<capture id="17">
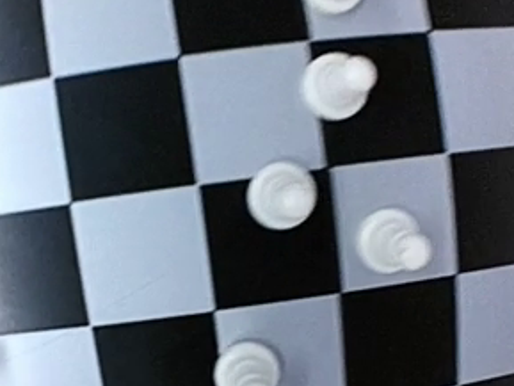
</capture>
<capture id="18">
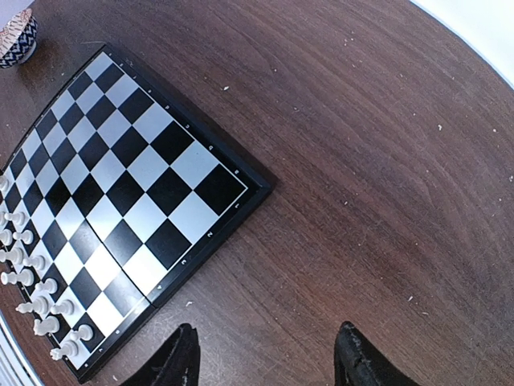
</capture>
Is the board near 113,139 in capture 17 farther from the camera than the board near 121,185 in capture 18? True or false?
False.
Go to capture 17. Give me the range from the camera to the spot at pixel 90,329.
5.7 inches.
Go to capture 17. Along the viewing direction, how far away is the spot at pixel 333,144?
5.9 inches.
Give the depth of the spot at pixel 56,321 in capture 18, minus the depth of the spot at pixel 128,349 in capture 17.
2.1 inches.
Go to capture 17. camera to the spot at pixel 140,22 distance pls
5.6 inches.
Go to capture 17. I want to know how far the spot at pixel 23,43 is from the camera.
5.5 inches.
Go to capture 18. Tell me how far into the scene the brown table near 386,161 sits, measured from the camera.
9.2 inches.
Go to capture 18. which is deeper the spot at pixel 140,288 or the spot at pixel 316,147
The spot at pixel 316,147.
